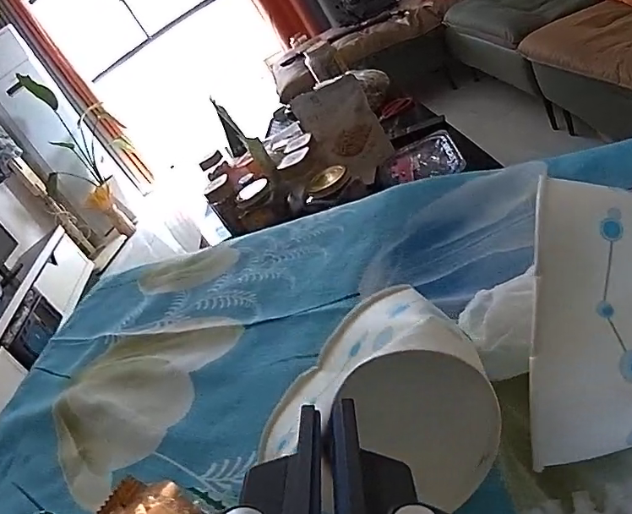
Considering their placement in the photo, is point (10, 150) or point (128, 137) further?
point (128, 137)

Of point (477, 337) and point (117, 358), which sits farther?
point (117, 358)

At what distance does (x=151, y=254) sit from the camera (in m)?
2.757

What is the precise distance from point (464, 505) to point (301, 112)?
39.77 inches

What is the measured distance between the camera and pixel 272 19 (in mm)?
3246

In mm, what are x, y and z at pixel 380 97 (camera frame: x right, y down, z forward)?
(174, -435, 1366)

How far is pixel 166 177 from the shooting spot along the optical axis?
12.417 feet

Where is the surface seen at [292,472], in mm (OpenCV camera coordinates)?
(-4, 40, 92)

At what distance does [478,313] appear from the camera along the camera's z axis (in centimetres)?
18.2

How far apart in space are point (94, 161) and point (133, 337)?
3.232 m

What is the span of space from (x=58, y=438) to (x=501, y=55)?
68.18 inches

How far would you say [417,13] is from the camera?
6.810 ft

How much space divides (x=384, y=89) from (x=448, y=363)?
4.484 ft

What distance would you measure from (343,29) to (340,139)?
1.774m

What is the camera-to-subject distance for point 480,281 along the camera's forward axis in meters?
0.220

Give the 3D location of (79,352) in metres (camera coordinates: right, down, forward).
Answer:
(-0.192, 0.075, 0.385)

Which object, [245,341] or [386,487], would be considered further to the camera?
[245,341]

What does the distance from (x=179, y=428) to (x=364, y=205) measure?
17.0 cm

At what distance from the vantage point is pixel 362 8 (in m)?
2.526

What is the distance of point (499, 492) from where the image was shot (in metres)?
0.142

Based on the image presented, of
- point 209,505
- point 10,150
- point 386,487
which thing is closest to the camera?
point 386,487

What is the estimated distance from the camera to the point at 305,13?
10.595 feet

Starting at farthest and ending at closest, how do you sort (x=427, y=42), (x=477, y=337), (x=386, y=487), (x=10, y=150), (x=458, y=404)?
1. (x=10, y=150)
2. (x=427, y=42)
3. (x=477, y=337)
4. (x=458, y=404)
5. (x=386, y=487)
